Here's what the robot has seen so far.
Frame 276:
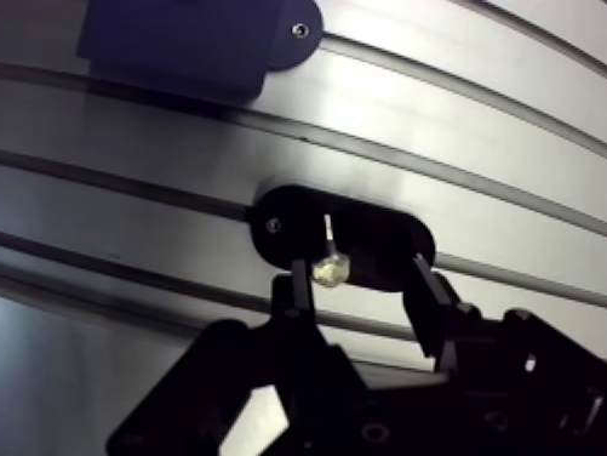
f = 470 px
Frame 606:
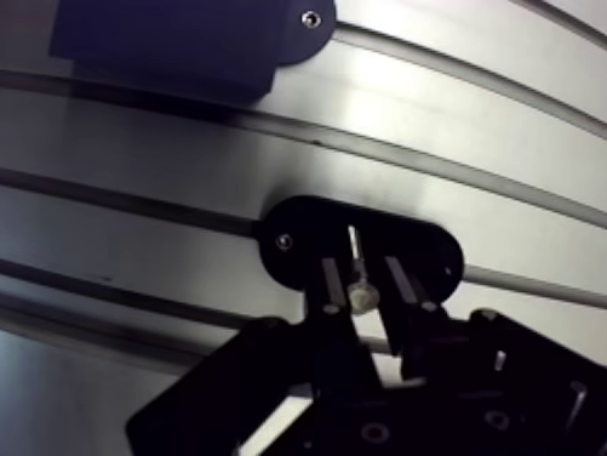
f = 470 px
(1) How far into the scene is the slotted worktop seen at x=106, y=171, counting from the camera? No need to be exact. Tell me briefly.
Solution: About 21 centimeters from the camera.
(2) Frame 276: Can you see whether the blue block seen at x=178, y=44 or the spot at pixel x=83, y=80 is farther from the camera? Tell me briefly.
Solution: The farther one is the spot at pixel x=83, y=80.
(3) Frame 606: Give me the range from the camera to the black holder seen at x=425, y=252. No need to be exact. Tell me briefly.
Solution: 22 centimeters.
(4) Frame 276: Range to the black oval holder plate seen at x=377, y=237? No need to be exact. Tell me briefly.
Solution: About 23 centimeters from the camera.
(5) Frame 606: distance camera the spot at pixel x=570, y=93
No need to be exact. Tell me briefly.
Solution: It's 22 centimeters away.
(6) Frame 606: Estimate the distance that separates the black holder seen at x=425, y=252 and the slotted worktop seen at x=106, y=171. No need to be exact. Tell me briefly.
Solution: Around 16 centimeters, point to point.
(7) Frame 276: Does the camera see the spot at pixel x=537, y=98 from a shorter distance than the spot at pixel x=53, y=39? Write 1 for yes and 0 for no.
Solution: 0
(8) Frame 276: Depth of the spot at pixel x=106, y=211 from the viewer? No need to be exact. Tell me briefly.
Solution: Depth: 24 centimeters.
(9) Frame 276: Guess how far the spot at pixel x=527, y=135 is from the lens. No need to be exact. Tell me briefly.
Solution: Approximately 25 centimeters.
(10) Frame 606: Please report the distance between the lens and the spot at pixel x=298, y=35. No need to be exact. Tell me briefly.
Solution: It's 19 centimeters away.
